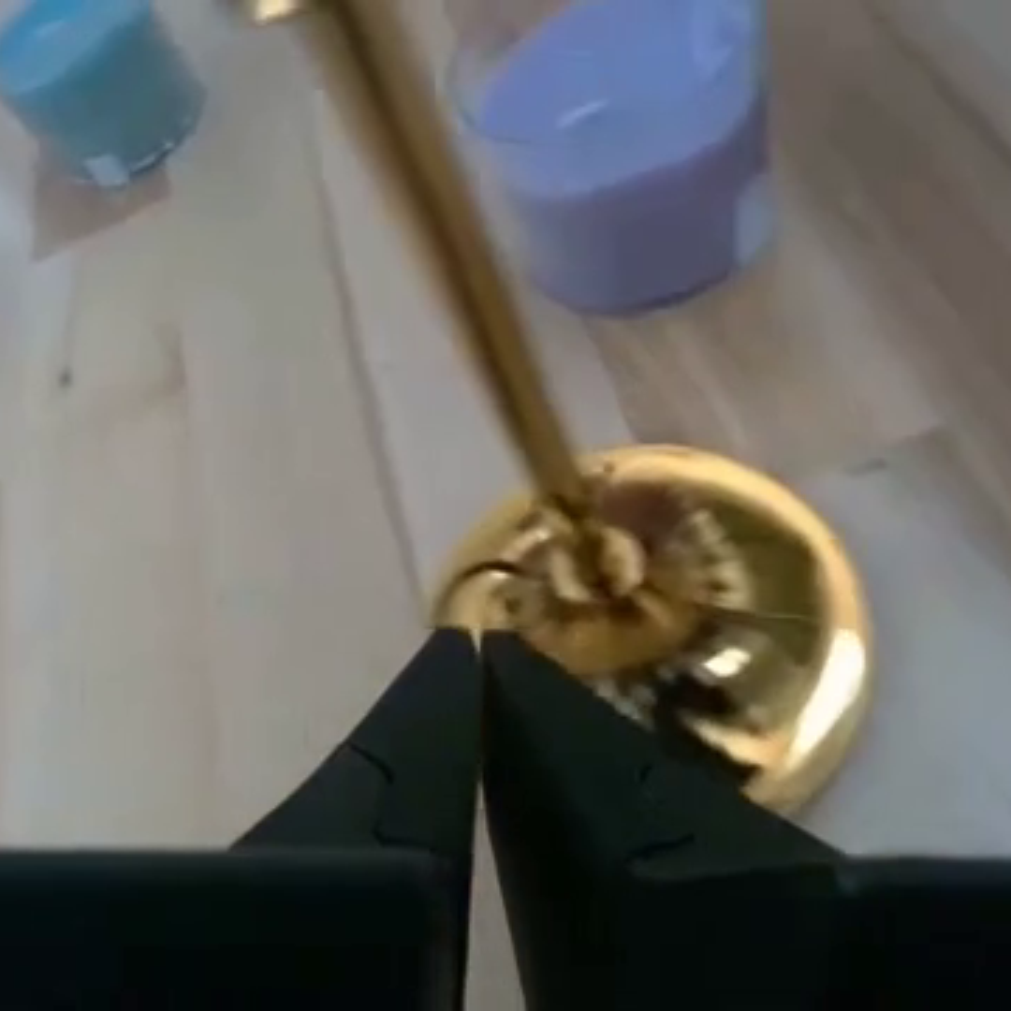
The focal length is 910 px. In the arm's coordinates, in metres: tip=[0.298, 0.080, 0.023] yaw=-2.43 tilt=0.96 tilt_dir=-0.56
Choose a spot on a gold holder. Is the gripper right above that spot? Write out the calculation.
Gold holder: pixel (661, 565)
Where the gripper would land: (555, 745)
Error right in the picture ≈ 0.021 m
Error up in the picture ≈ 0.020 m
Picture right, in the arm's axes = (cos(yaw), sin(yaw)) = (cos(-2.43), sin(-2.43)) = (-0.757, -0.653)
Picture up, in the arm's axes = (-sin(yaw), cos(yaw)) = (0.653, -0.757)
Move = error right × picture right + error up × picture up = 0.021 × (-0.757, -0.653) + 0.020 × (0.653, -0.757) = (-0.003, -0.029) m
Target = tip + move = (0.298, 0.080) + (-0.003, -0.029) = (0.295, 0.051) m
Length of the move = √((-0.003)² + (-0.029)²) = 0.029 m
Lined up (within 0.02 m)? 0.029 ≥ 0.02, so no
